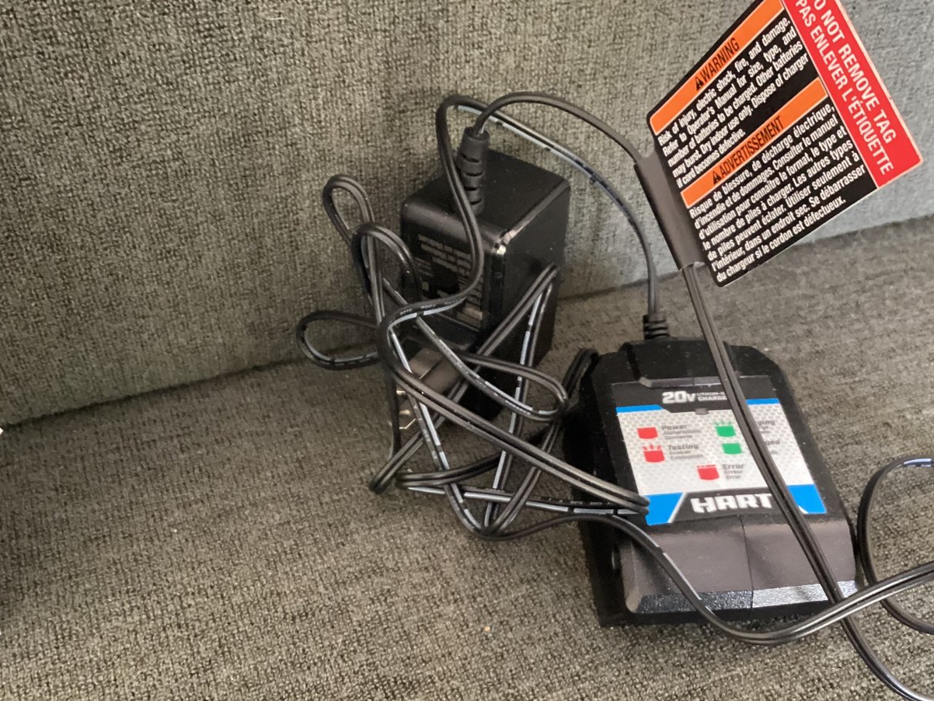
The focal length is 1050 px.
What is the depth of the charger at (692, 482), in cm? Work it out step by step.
Endpoints: (578, 526), (851, 526)
True span ≈ 7.7 cm
Span in pixels = 851 − 578 = 273 px
Depth = focal length × true span / span in pixels = 1050 × 7.7 / 273 = 29.6 cm
